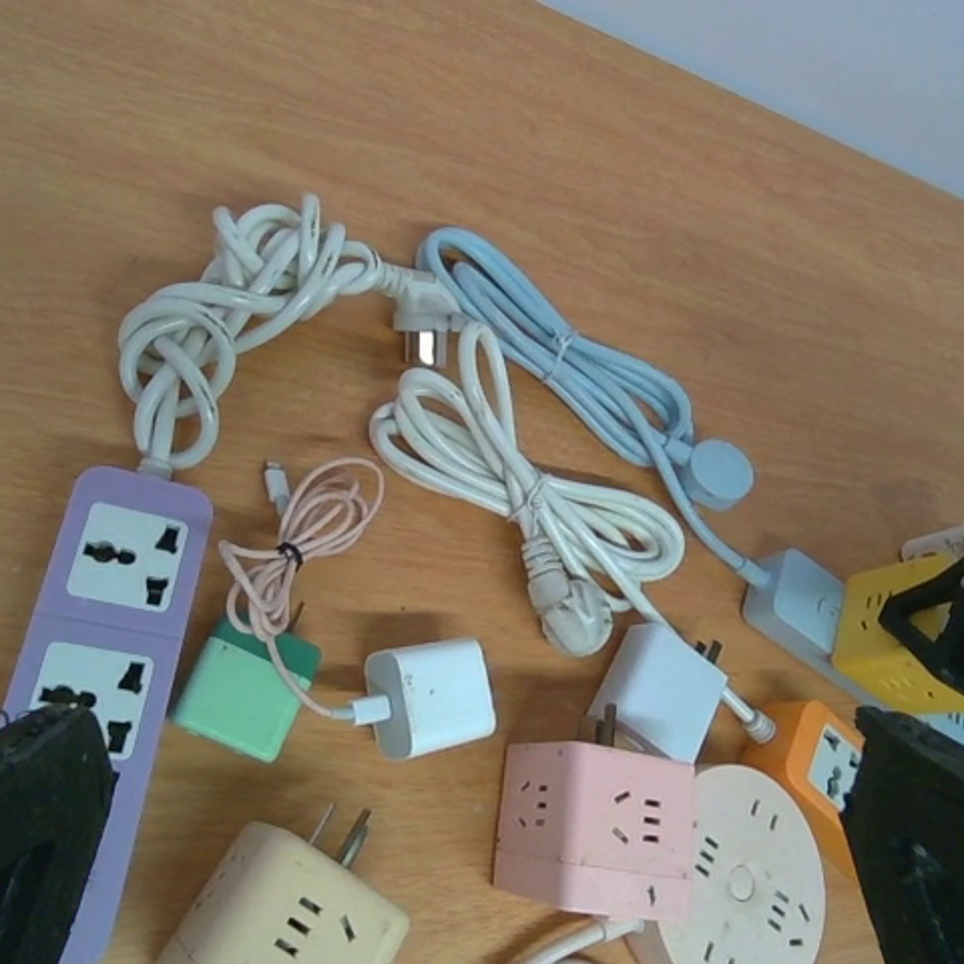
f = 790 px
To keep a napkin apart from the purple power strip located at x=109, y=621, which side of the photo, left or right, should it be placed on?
right
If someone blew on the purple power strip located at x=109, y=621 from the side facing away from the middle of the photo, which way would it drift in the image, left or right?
right
